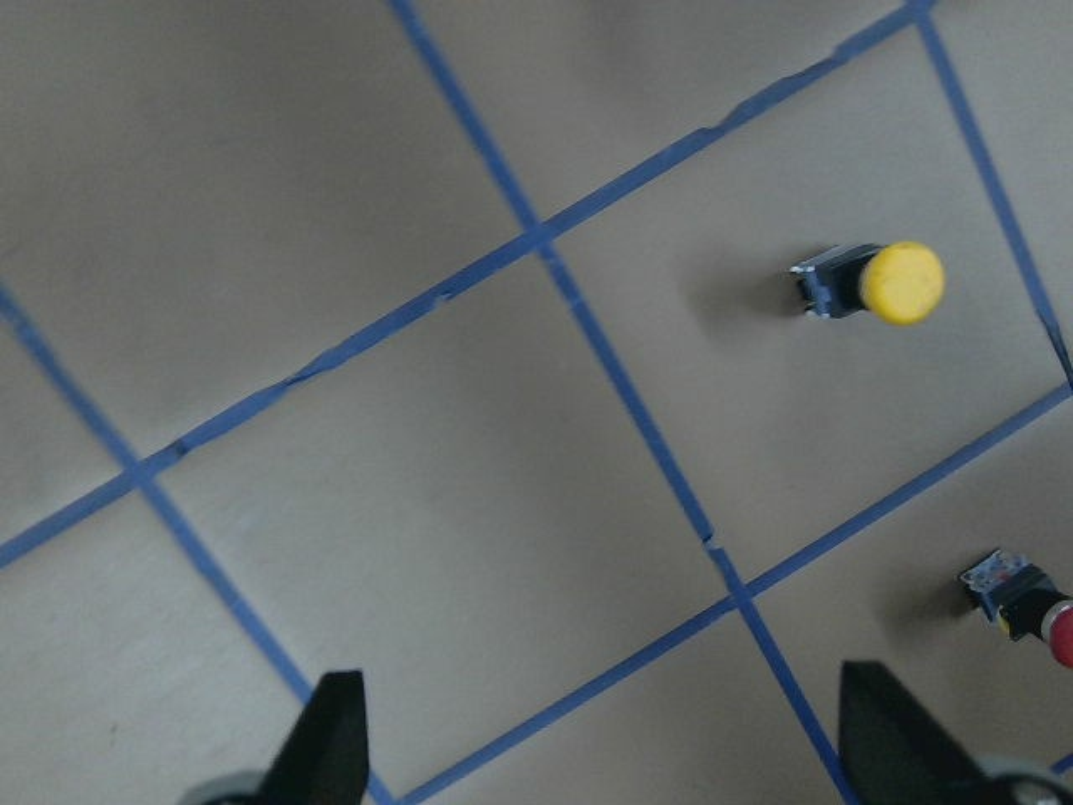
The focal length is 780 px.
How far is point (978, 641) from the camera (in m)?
0.539
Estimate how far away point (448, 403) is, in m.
0.444
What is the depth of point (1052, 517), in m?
0.526
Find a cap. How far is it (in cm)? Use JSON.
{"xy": [902, 280], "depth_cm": 39.6}
